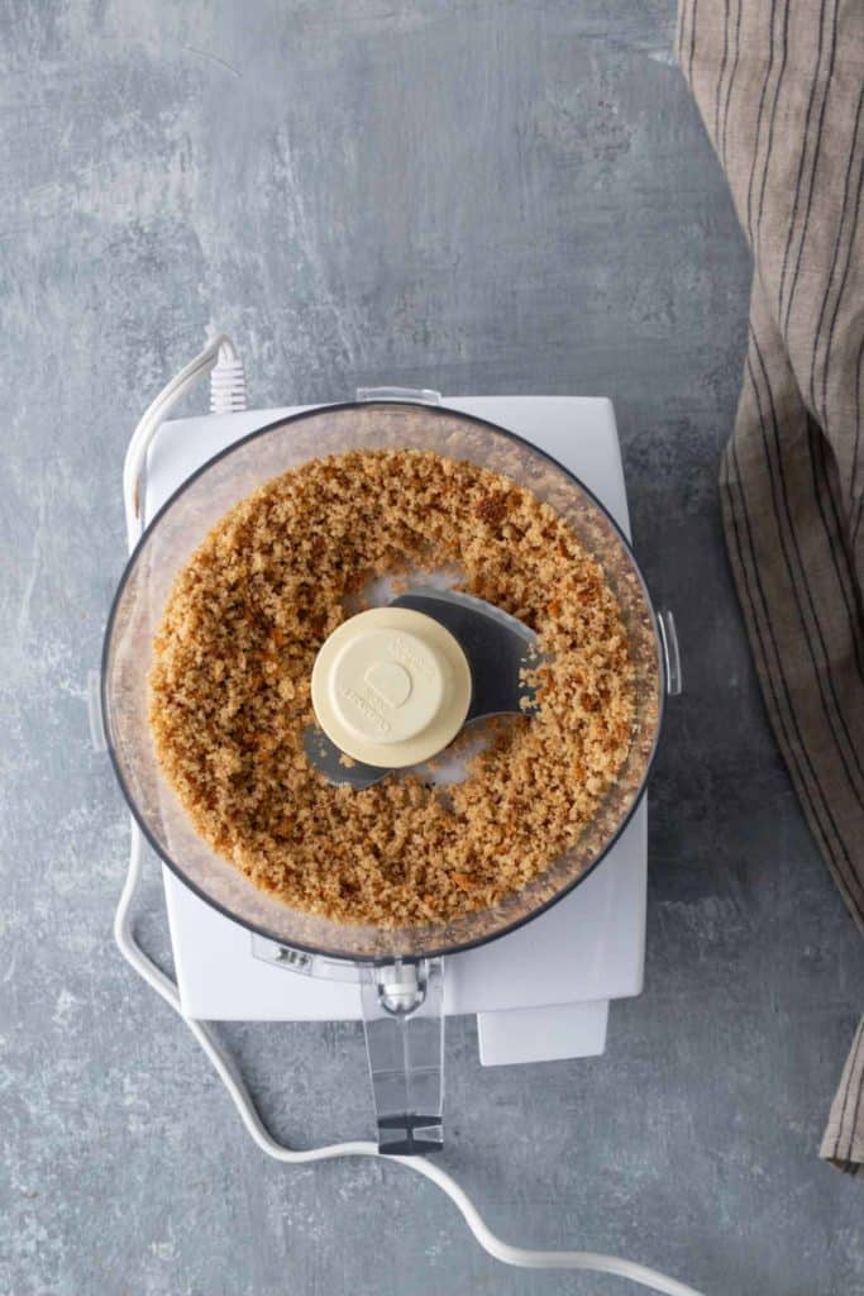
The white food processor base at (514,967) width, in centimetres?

~20.0 cm.

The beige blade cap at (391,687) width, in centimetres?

~6.0 cm.

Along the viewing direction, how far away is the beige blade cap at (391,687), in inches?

~27.7 in.

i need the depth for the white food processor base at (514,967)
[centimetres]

~77.4 cm.

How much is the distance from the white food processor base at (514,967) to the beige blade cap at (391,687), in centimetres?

~14.6 cm.

